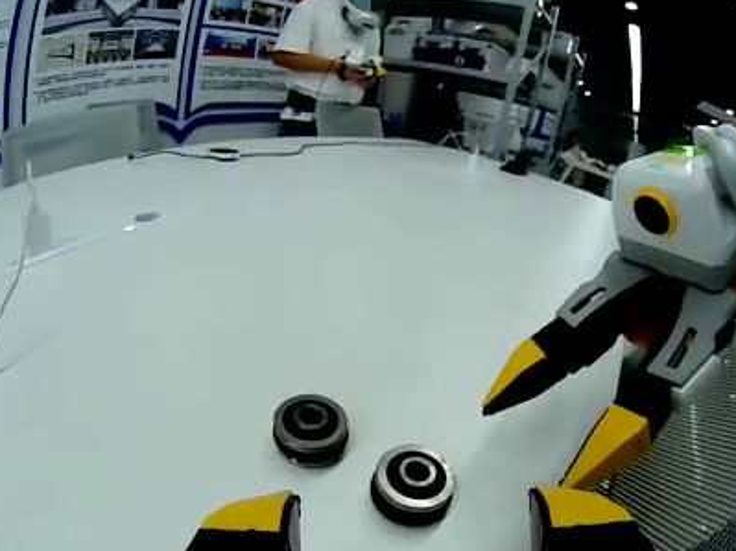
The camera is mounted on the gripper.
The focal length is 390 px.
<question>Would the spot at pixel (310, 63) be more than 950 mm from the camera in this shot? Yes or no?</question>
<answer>yes</answer>
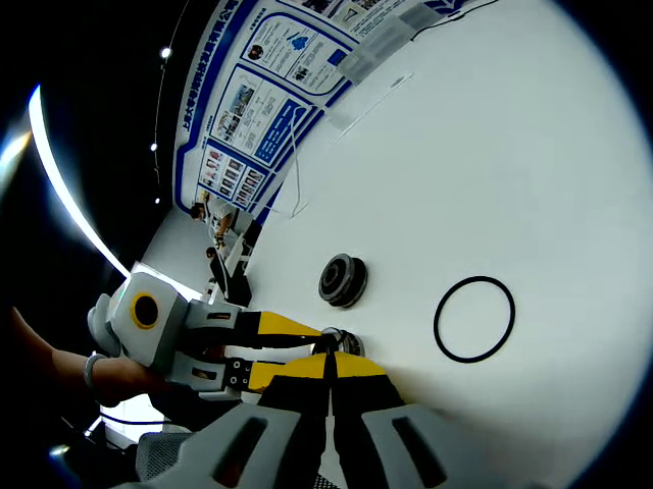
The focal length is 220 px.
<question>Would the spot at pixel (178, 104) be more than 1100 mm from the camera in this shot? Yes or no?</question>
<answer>yes</answer>
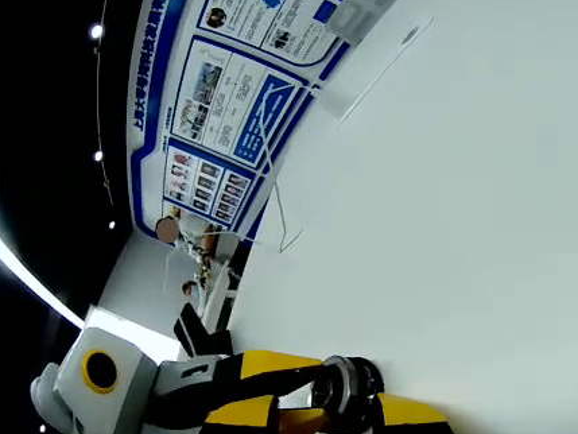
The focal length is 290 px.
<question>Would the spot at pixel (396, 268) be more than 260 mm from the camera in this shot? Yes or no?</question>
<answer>no</answer>
